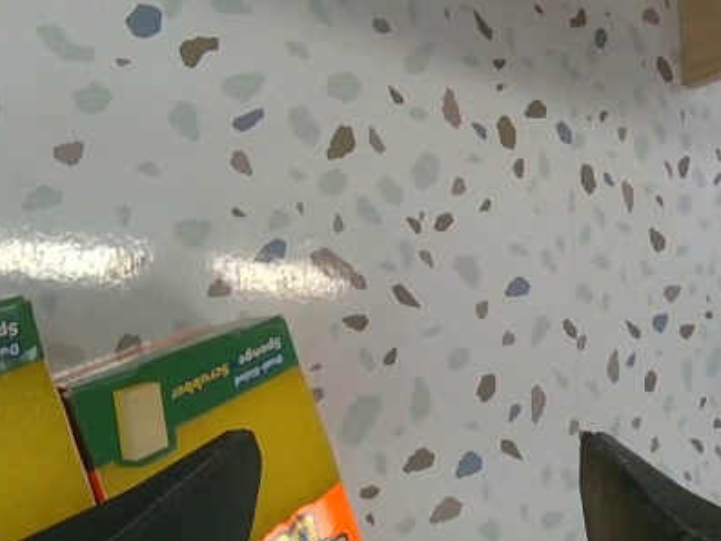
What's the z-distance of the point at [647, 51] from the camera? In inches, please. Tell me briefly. It's 19.1 in away.
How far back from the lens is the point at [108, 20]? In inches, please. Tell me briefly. Looks like 11.6 in.
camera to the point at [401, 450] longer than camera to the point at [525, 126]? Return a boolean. false
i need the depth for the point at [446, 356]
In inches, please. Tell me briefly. It's 14.2 in away.
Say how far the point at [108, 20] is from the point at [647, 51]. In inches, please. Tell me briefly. That's roughly 14.0 in.
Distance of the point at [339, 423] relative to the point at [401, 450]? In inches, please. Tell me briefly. roughly 1.5 in
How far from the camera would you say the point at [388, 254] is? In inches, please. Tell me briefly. Approximately 13.7 in.
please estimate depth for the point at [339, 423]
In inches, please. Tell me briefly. Roughly 12.7 in.
